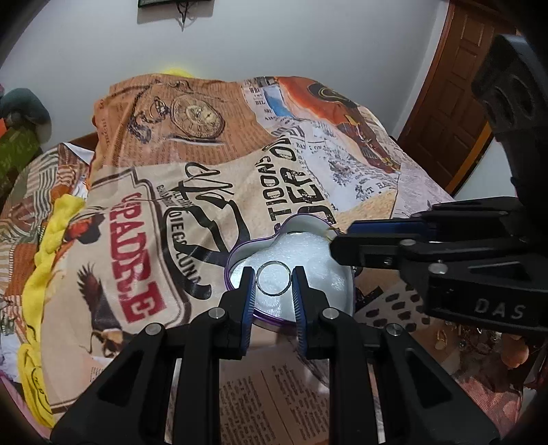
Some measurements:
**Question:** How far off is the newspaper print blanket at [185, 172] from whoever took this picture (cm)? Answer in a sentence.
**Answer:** I'd estimate 32.5 cm.

